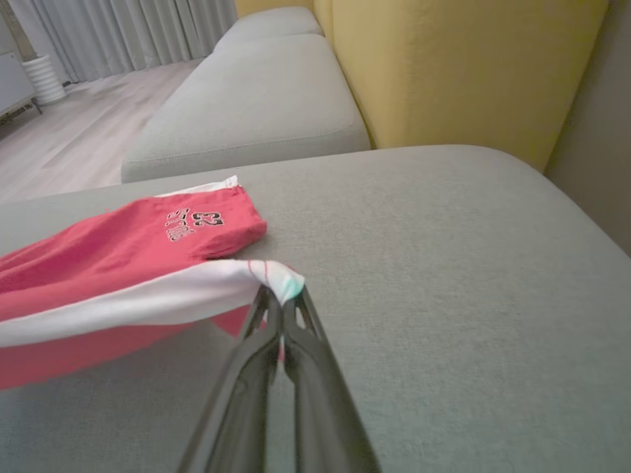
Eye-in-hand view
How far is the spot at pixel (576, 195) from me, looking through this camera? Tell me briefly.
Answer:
Estimated at 641 millimeters.
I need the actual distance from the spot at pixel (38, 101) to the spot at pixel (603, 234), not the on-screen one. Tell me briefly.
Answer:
approx 3782 millimeters
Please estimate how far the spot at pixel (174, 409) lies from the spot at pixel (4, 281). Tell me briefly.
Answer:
approx 199 millimeters
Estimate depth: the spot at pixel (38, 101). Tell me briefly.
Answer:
2650 millimeters from the camera.
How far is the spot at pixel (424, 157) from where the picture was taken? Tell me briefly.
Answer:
Maybe 487 millimeters.
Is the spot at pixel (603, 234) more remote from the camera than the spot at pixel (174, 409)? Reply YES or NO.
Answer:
YES
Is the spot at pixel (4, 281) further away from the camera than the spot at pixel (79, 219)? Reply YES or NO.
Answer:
NO
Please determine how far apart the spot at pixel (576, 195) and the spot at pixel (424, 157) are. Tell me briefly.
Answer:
About 359 millimeters.
